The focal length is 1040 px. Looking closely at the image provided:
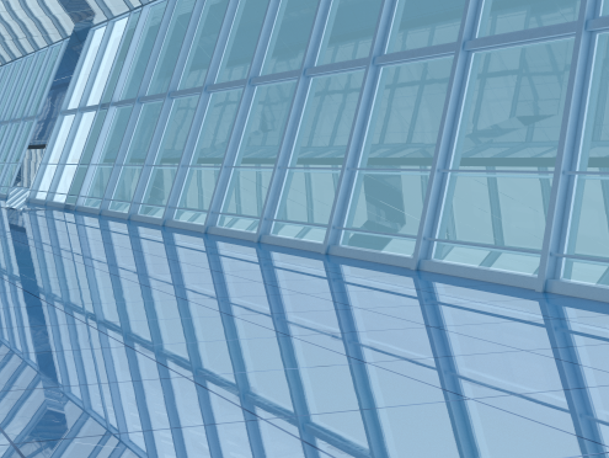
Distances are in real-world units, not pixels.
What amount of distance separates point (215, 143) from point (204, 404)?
3072cm

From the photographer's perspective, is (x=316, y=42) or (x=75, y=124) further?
(x=75, y=124)

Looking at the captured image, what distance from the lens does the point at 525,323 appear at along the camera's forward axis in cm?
767

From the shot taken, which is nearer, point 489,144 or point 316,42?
point 316,42

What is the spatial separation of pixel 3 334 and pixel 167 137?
3017cm

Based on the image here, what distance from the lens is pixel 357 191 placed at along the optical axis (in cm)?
3756

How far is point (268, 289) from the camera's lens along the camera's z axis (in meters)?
9.43

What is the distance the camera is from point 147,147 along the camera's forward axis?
3739cm

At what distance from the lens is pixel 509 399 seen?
5.29 meters

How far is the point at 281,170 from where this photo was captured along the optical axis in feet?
49.2

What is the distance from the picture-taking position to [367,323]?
7597 mm

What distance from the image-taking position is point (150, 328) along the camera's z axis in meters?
7.29

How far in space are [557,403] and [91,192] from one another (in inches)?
1406

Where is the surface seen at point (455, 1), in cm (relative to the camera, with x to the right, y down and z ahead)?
(619, -865, 4234)

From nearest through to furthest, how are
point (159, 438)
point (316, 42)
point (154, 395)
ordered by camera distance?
point (159, 438) → point (154, 395) → point (316, 42)

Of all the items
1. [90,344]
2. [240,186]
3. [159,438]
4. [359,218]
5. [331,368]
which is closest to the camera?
[159,438]

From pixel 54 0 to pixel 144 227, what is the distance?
192 inches

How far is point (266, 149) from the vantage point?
35.6m

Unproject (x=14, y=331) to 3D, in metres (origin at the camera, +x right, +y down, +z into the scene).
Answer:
(-1.78, 0.58, 7.08)

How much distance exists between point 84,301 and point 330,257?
4423 millimetres

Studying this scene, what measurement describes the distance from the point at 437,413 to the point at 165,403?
46.0 inches

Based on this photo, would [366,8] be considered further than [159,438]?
Yes

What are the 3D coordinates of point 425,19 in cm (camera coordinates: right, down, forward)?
(476, -772, 4107)
